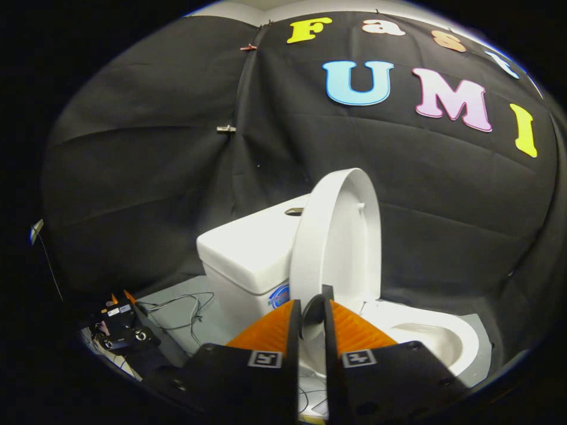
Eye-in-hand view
Prompt: Compute the depth of the point at (x=403, y=268) in camera coordinates. (Unit: cm) Format: JSON
Response: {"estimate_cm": 73.7}

Prompt: Please tell me the depth of the point at (x=240, y=268) as seen from the camera. (Unit: cm) Format: JSON
Response: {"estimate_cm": 18.4}

Prompt: Distance between the point at (x=339, y=124) and the point at (x=249, y=182) please
(Unit: cm) Format: JSON
Response: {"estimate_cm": 64.2}

